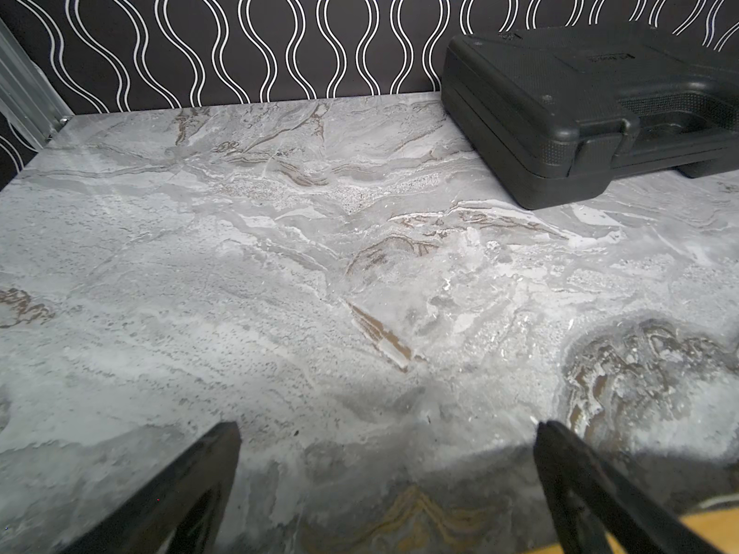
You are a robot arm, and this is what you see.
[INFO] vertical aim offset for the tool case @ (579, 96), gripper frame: 88 millimeters up
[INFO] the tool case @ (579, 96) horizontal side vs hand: Right
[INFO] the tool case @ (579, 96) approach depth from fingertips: 183 millimeters
